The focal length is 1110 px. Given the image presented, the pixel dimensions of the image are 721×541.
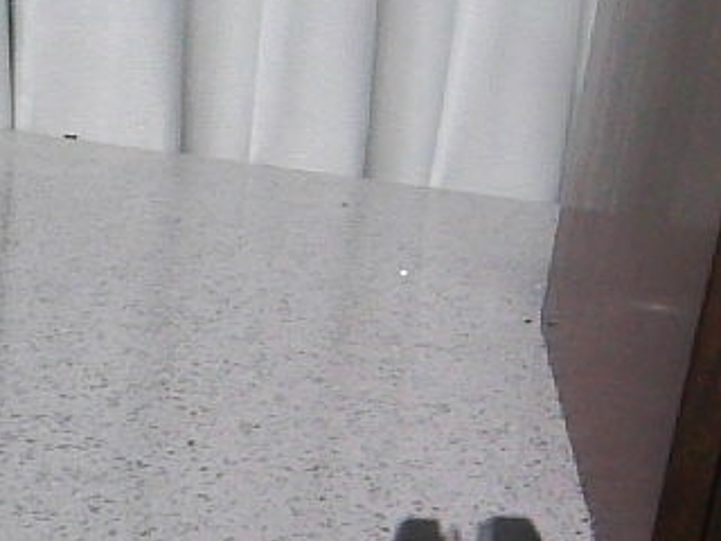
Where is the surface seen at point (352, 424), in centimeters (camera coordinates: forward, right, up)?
(39.7, -0.3, -5.5)

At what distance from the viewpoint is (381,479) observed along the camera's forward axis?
362 millimetres

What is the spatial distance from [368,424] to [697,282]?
0.549 ft

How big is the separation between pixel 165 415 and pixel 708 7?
22.4cm

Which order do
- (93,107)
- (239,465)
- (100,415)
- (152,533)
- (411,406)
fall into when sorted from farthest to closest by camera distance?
(93,107)
(411,406)
(100,415)
(239,465)
(152,533)

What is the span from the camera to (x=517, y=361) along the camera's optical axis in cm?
47.2

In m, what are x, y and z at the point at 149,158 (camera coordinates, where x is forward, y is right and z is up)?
(0.733, -0.134, 0.072)

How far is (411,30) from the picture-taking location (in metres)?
0.729

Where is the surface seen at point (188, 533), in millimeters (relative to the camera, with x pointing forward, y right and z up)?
(322, -49, -75)

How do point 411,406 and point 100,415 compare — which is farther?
point 411,406

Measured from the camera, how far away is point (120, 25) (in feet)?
2.373

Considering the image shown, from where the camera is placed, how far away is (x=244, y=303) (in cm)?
50.4

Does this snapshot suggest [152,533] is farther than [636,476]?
Yes

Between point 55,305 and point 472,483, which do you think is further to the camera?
point 55,305

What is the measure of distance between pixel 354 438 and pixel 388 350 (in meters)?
0.086

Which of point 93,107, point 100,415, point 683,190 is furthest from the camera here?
point 93,107

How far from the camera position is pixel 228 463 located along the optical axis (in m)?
0.363

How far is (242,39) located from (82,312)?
307 millimetres

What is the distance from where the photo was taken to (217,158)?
75.7 cm

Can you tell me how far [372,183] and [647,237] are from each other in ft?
1.413

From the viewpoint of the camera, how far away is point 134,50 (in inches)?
28.67

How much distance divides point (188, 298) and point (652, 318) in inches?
10.03

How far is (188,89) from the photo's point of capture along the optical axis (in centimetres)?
74.7
